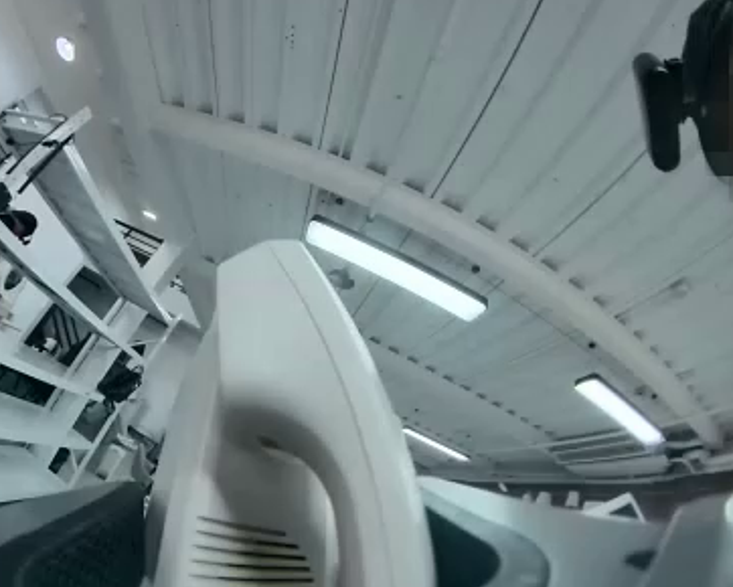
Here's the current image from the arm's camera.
(1) So how far away from us is point column 405, row 61 in this picture?
[a] 4.4 feet
[b] 6.2 feet
Solution: a
(2) Tell me which of point column 482, row 351 and point column 393, row 173 is more distant from the lens.
[a] point column 393, row 173
[b] point column 482, row 351
Solution: b
(3) At what distance from the camera does point column 381, row 79 appear?
[a] 4.6 feet
[b] 9.3 feet
Solution: a
(4) Does point column 312, row 75 sit beyond the 2 feet mark from the camera?
[a] No
[b] Yes
Solution: b
(5) Please determine whether point column 345, row 266 is closer to the camera than point column 499, row 205.
[a] Yes
[b] No
Solution: b
